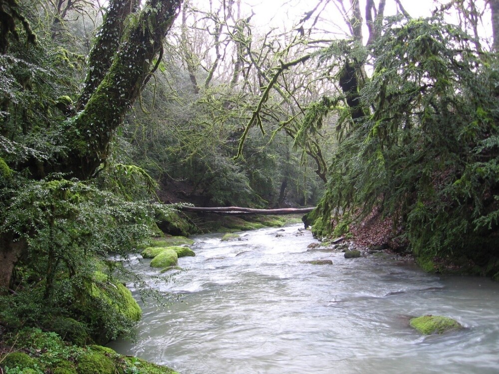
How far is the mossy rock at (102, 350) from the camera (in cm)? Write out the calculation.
Edge pixels: (88, 346), (116, 353)
True span ≈ 25.7 cm
Span in the image = √((116 − 88)² + (353 − 346)²) = 29 px
Focal length ≈ 360 px
Distance from the camera = focal length × true span / span in the image = 360 × 25.7 / 29 = 319.0 cm
